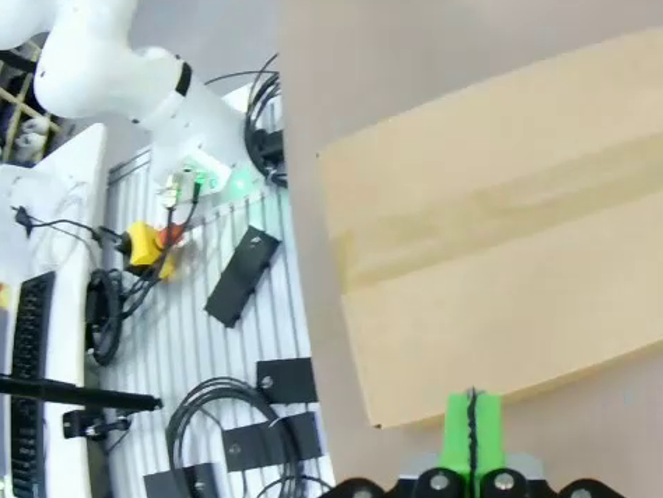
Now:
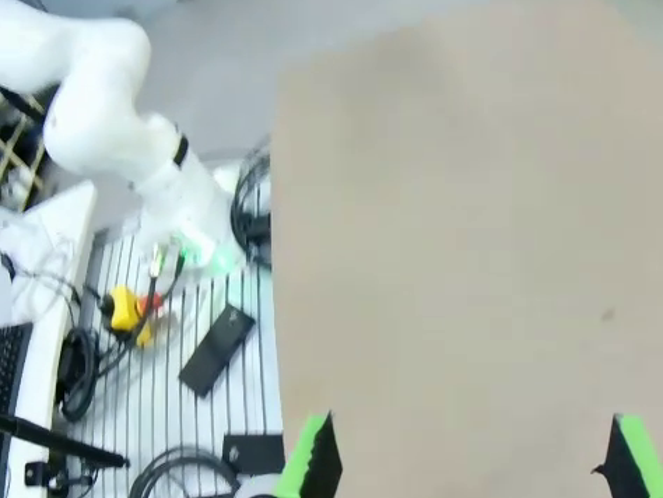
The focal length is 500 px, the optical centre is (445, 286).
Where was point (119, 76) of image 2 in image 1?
[108, 14]
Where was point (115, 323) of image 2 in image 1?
[135, 261]
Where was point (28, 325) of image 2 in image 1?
[50, 274]
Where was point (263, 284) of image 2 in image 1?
[284, 203]
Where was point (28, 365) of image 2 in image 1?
[54, 316]
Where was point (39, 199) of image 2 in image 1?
[55, 144]
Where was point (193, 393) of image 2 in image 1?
[222, 323]
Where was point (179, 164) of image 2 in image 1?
[184, 93]
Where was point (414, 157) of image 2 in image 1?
[431, 59]
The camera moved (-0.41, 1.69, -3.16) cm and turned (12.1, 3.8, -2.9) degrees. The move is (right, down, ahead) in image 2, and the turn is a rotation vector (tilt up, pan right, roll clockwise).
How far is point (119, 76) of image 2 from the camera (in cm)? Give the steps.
In image 1: (108, 14)
Lens distortion: too large to triangulate
Depth by eye ≈ 51.5 cm
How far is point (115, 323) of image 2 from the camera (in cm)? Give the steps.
In image 1: (135, 261)
Lens distortion: too large to triangulate
Depth by eye ≈ 68.0 cm
